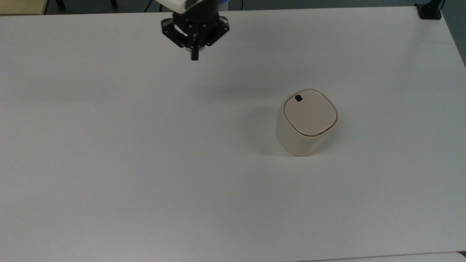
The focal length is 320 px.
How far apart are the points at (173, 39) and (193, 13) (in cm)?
9.4
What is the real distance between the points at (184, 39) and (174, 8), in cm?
16.4
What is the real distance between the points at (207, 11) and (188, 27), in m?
0.060
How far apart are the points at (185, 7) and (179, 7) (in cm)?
1.6
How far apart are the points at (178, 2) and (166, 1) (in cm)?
2.0
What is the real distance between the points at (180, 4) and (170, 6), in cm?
1.6
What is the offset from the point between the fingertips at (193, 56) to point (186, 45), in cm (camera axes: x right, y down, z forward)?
-0.9, -1.1, -4.2
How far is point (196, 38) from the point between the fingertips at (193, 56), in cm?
4.6
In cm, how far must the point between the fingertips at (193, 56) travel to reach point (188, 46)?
4.8
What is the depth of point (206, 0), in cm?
52.0
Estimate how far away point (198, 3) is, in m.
0.519
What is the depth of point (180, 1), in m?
0.461
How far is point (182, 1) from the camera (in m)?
0.463
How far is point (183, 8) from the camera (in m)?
0.475
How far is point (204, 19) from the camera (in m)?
0.550
